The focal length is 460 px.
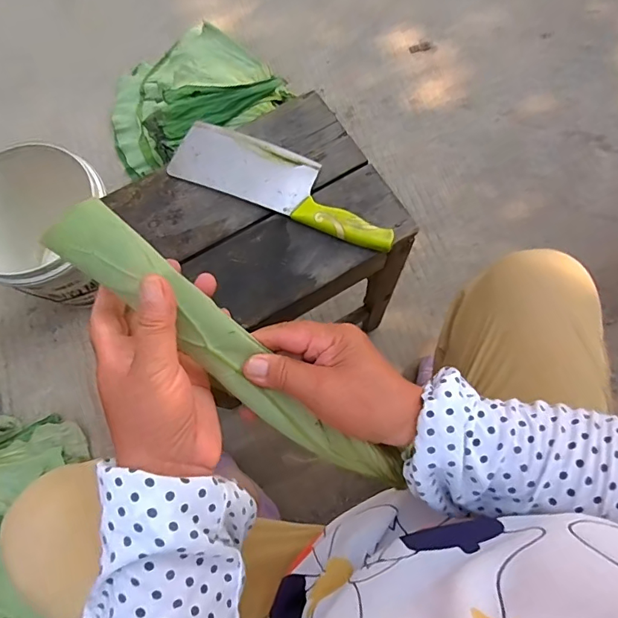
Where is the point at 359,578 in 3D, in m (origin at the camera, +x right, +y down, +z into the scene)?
(0.035, 0.189, 0.319)

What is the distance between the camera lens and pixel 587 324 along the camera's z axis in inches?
17.90

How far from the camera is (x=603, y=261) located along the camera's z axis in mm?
1117

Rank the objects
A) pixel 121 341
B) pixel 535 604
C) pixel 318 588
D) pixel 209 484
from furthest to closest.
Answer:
1. pixel 318 588
2. pixel 121 341
3. pixel 209 484
4. pixel 535 604

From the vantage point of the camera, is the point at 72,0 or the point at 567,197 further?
the point at 72,0

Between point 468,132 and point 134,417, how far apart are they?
50.56 inches

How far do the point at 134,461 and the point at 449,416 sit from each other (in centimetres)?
20.1

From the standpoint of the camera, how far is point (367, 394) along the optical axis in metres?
0.315

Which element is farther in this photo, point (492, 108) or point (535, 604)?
point (492, 108)

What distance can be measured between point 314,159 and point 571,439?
420 mm

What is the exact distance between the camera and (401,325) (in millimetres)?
1004

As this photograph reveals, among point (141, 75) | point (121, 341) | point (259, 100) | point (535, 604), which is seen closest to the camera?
point (535, 604)

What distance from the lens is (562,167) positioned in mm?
1112

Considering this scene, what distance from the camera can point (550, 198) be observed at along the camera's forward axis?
1.106 metres

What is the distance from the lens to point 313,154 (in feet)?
1.900

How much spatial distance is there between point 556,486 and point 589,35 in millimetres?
1498

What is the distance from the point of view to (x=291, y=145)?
58.1cm

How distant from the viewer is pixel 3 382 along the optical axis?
1.007 m

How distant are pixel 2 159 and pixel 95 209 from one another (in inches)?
28.49

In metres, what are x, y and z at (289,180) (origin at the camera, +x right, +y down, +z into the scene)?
(-0.023, -0.157, 0.557)

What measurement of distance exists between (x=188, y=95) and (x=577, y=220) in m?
0.960

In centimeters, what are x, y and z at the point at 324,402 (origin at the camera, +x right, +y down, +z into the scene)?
(1.1, 6.4, 31.4)
